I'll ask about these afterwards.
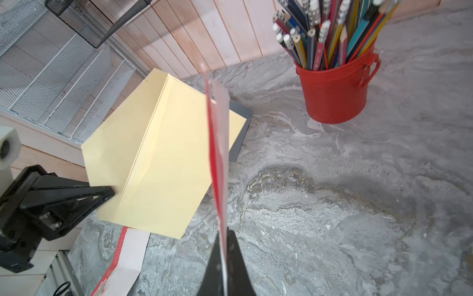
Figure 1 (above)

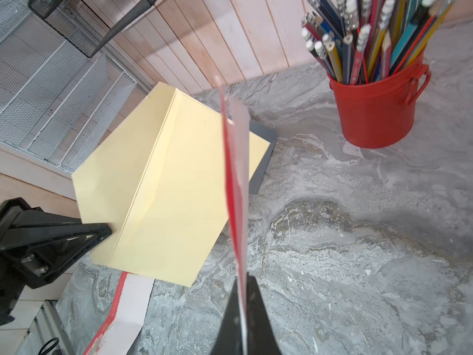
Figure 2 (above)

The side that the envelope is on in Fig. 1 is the left.
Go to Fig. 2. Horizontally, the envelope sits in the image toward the left.
